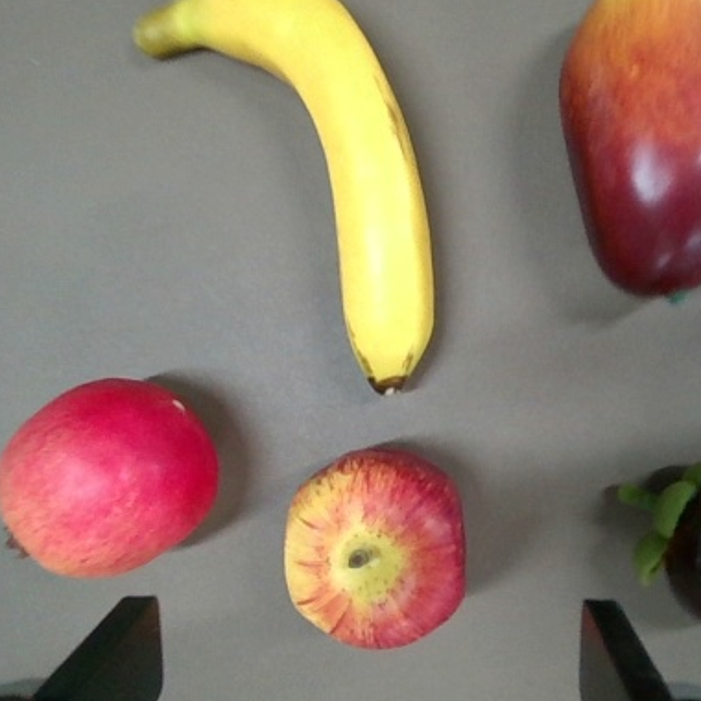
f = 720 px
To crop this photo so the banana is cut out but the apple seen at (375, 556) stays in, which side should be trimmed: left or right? left
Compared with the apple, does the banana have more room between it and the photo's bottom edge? yes
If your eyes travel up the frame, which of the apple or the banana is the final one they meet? the banana
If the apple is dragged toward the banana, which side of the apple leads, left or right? left
